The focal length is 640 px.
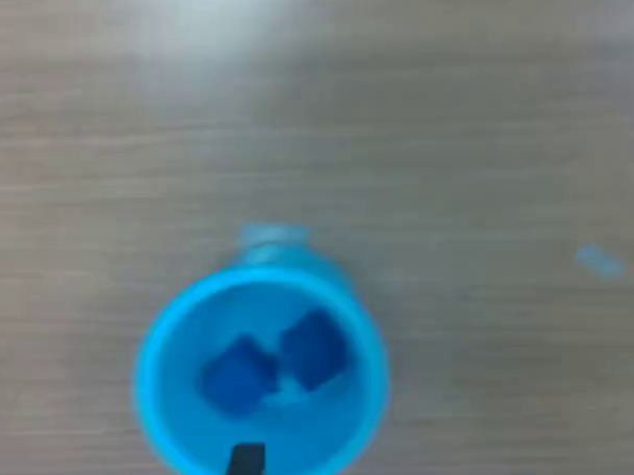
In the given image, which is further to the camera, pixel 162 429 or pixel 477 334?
pixel 477 334

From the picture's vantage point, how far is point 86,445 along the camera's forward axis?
34.9 centimetres

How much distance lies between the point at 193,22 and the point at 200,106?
0.037 m

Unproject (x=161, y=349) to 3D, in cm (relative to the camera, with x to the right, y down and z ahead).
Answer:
(-6.3, 4.5, 26.0)

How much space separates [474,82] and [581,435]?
19.1cm

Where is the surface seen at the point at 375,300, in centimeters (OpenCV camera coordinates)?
(3.0, 3.2, 32.5)

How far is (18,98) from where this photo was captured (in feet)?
1.004

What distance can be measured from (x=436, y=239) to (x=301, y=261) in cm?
7.1

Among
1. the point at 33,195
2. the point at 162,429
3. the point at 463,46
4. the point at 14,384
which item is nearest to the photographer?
the point at 162,429

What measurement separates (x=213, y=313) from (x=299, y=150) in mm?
89

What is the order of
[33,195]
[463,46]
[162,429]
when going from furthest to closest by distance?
1. [33,195]
2. [463,46]
3. [162,429]

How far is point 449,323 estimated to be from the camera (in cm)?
32.7

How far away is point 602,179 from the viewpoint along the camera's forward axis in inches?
12.10

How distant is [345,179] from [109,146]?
0.375 feet

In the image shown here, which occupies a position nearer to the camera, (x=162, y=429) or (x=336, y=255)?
(x=162, y=429)

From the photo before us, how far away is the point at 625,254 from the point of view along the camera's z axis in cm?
31.6

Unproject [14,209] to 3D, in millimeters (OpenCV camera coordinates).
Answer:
(-149, -14, 319)

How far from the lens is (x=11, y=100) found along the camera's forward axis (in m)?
0.306

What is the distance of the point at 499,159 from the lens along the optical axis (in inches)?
12.07

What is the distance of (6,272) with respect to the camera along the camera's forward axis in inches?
12.87

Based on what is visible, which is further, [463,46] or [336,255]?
[336,255]

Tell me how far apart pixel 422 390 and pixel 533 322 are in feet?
0.218

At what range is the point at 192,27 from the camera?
0.296m
